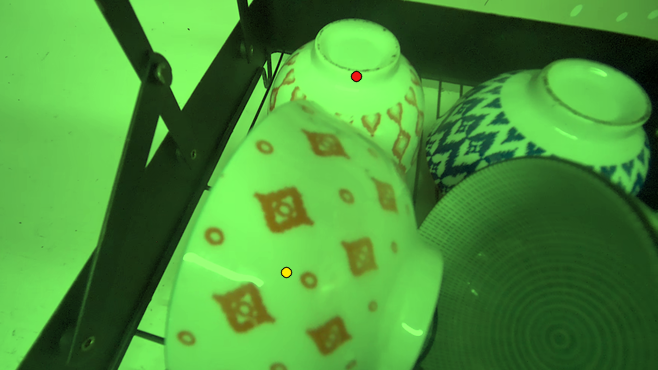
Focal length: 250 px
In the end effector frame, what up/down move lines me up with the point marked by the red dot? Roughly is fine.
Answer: 0.09 m up
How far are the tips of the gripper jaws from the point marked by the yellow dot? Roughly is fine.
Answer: 0.05 m
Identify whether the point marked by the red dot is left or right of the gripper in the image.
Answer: right
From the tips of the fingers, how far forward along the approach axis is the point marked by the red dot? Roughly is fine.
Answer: 0.09 m
